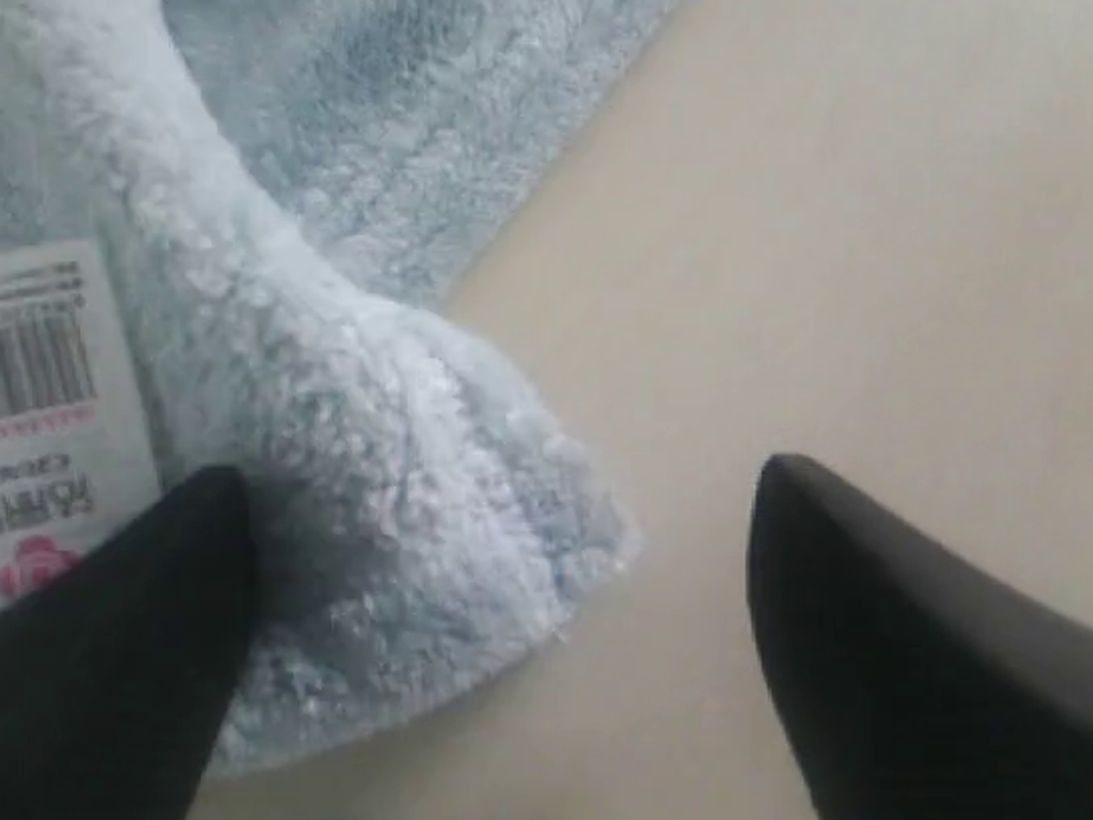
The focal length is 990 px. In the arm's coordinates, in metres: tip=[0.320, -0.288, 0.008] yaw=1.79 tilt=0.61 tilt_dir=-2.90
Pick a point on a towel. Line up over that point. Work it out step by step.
Towel: pixel (364, 358)
Where the gripper would land: (515, 576)
Error right in the image ≈ -0.018 m
Error up in the image ≈ 0.025 m
Image right, in the arm's axes = (cos(yaw), sin(yaw)) = (cos(1.79), sin(1.79)) = (-0.217, 0.976)
Image up, in the arm's axes = (-sin(yaw), cos(yaw)) = (-0.976, -0.217)
Move = error right × image right + error up × image up = -0.018 × (-0.217, 0.976) + 0.025 × (-0.976, -0.217) = (-0.020, -0.023) m
New position = tip + move = (0.320, -0.288) + (-0.020, -0.023) = (0.300, -0.311) m
Distance to move = √((-0.020)² + (-0.023)²) = 0.030 m
Lined up before the move (within 0.02 m)? 0.030 ≥ 0.02, so no
